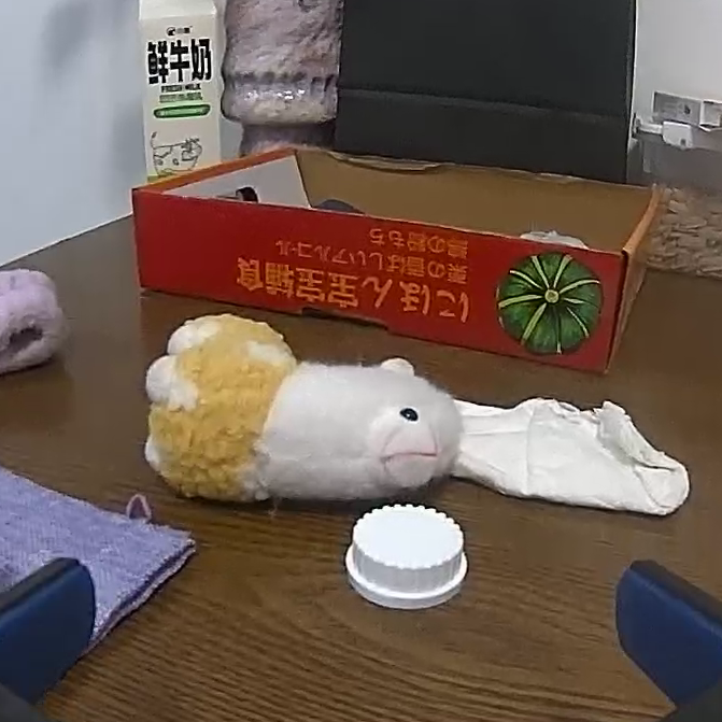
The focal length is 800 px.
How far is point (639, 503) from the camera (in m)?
0.30
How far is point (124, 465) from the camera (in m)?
0.33
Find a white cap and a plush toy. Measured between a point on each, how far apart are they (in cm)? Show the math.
White cap: at (407, 551), depth ≈ 25.6 cm
Plush toy: at (239, 420), depth ≈ 28.2 cm
Difference in the image plane ≈ 7.1 cm
Depth difference = 28.2 - 25.6 = 2.6 cm
Total distance = √(difference in the image plane² + depth difference²) = √(7.1² + 2.6²) = 7.6 cm
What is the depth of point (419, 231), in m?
0.44
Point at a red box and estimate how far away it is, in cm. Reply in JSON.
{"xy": [419, 250], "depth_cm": 44.5}
